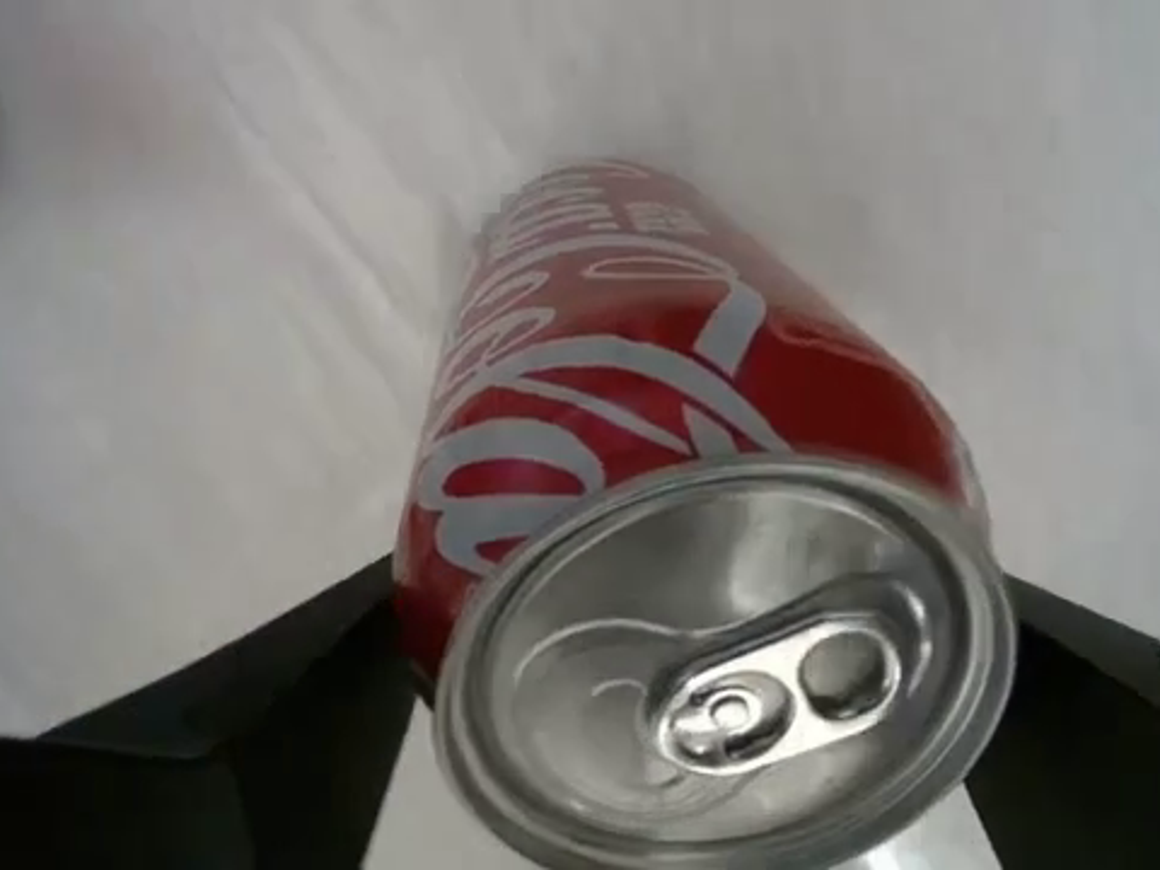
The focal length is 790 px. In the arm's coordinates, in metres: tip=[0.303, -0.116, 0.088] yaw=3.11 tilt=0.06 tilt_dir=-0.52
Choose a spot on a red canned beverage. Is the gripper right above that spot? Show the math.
Red canned beverage: at (627, 385)
Where the gripper would land: (657, 579)
Error right in the image ≈ -0.004 m
Error up in the image ≈ 0.034 m
Image right, in the arm's axes = (cos(yaw), sin(yaw)) = (cos(3.11), sin(3.11)) = (-1.000, 0.032)
Image up, in the arm's axes = (-sin(yaw), cos(yaw)) = (-0.032, -1.000)
Move = error right × image right + error up × image up = -0.004 × (-1.000, 0.032) + 0.034 × (-0.032, -1.000) = (0.003, -0.034) m
Goal = tip + move = (0.303, -0.116) + (0.003, -0.034) = (0.306, -0.150) m
Length of the move = √(0.003² + (-0.034)²) = 0.034 m
Lined up (within 0.02 m)? 0.034 ≥ 0.02, so no
